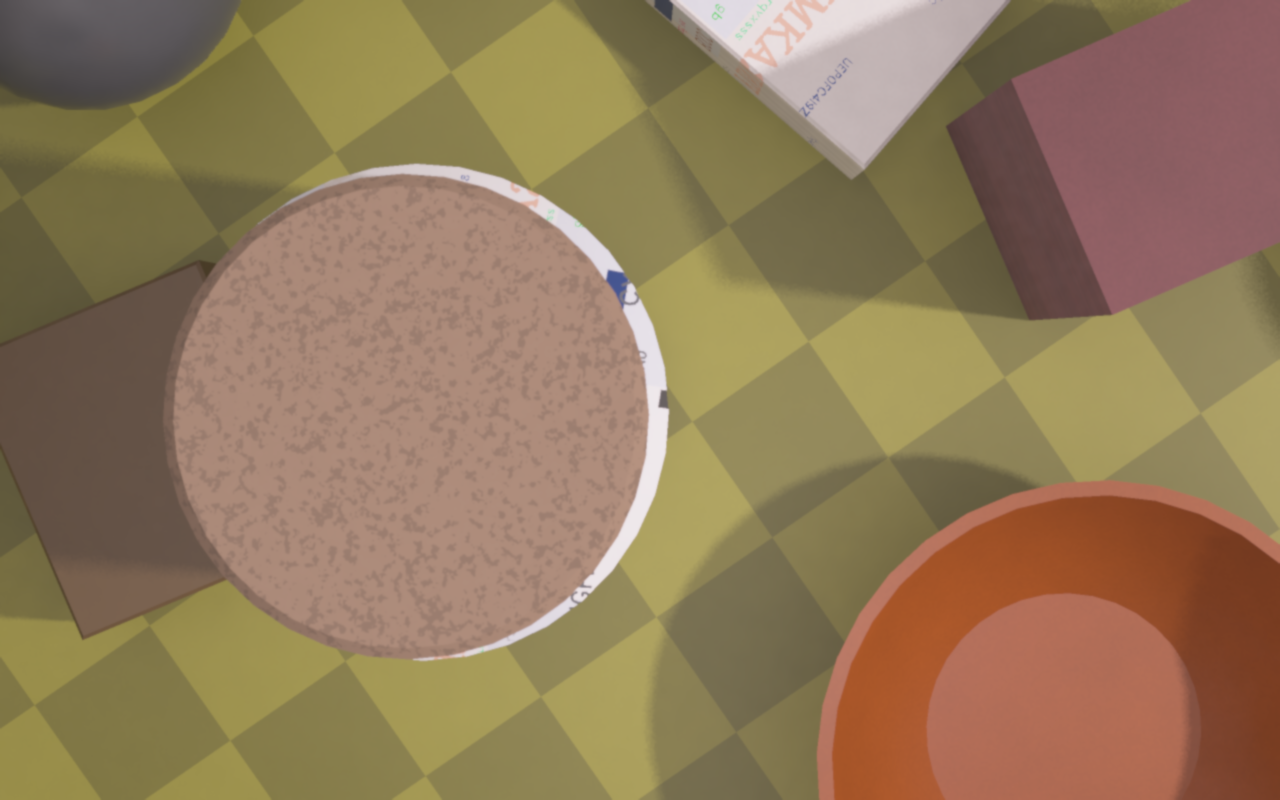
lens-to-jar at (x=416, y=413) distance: 11.0 inches.
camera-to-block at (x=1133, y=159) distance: 13.3 inches.
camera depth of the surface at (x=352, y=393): 11.0 inches.
